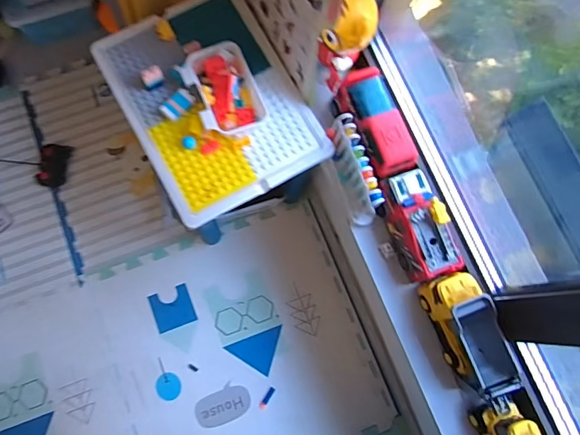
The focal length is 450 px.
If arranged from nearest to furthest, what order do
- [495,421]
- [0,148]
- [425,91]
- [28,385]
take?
[495,421]
[425,91]
[28,385]
[0,148]

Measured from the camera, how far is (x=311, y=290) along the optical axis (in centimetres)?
109.8

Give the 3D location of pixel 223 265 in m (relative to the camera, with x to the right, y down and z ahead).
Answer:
(-0.166, 0.120, 1.090)

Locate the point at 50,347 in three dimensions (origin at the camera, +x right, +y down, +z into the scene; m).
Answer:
(-0.565, 0.306, 0.989)

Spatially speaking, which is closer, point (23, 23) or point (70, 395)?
point (70, 395)

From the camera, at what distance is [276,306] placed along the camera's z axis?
3.549ft

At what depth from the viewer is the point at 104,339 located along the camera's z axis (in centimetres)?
101.0

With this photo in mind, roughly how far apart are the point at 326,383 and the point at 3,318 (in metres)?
0.791

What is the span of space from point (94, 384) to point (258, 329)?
1.335 ft

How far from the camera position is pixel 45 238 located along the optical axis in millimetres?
1062

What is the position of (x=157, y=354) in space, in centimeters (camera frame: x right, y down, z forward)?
(-31.9, 32.8, 102.9)

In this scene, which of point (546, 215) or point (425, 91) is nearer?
point (425, 91)

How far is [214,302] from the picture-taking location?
3.522ft

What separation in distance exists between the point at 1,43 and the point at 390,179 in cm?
108.9

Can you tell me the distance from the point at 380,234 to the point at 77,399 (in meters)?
0.777

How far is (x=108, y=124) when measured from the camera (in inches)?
44.71

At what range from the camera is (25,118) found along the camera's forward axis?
1116 millimetres

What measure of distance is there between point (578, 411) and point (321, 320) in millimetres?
511

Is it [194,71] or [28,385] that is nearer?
[194,71]

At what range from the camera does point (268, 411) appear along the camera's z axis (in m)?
1.029

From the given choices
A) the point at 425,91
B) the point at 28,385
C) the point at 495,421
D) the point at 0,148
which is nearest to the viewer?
the point at 495,421

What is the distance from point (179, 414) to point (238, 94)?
2.399ft

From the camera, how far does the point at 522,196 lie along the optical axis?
1.006 metres
